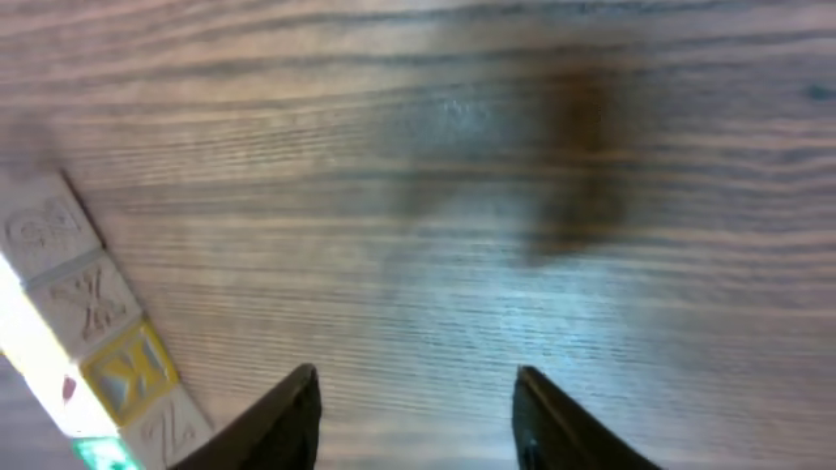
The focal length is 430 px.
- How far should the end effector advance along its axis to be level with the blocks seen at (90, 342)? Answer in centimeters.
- 4.4 cm
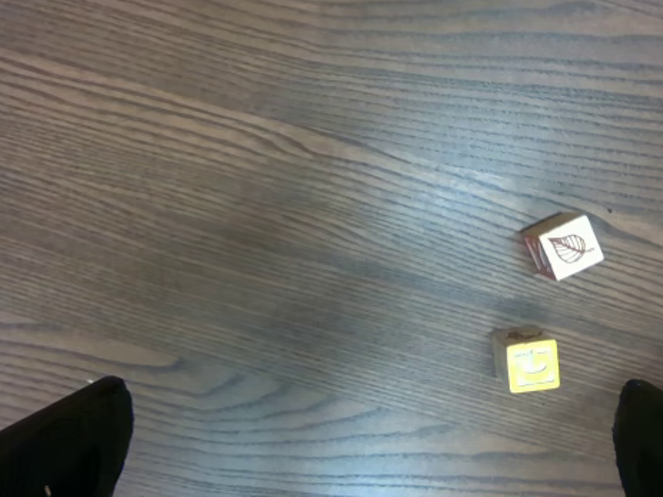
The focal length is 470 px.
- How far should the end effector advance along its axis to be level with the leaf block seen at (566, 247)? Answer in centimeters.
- 17.0 cm
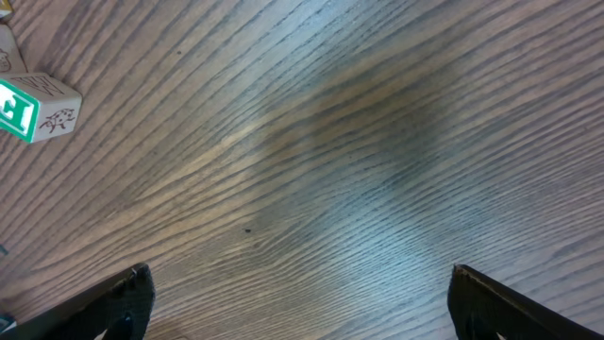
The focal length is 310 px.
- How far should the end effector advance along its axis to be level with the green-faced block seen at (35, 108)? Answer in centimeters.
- 9.9 cm
